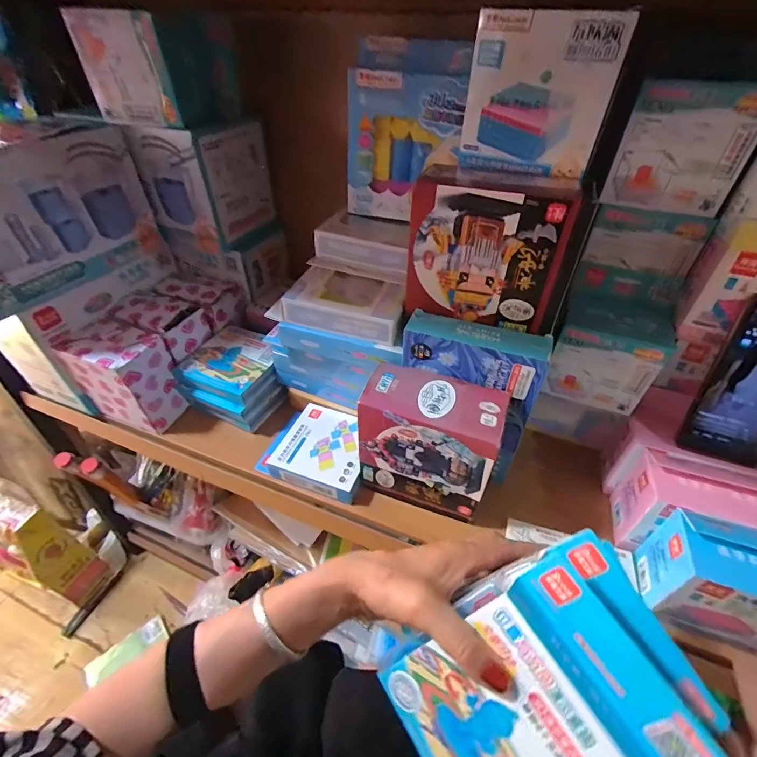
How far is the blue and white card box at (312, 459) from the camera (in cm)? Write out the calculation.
Opposite edges: (268, 457), (357, 489)
Physical span: about 12.3 cm
Apparent span = sqrt((357 - 268)^2 + (489 - 457)^2) = 95 px
Focal length: about 390 px
Depth = focal length * physical span / apparent span = 390 * 12.3 / 95 = 50.5 cm
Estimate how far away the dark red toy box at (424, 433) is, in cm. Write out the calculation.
Opposite edges: (356, 412), (499, 450)
Physical span: about 16.3 cm
Apparent span = sqrt((499 - 356)^2 + (450 - 412)^2) = 148 px
Depth = focal length * physical span / apparent span = 390 * 16.3 / 148 = 43.0 cm
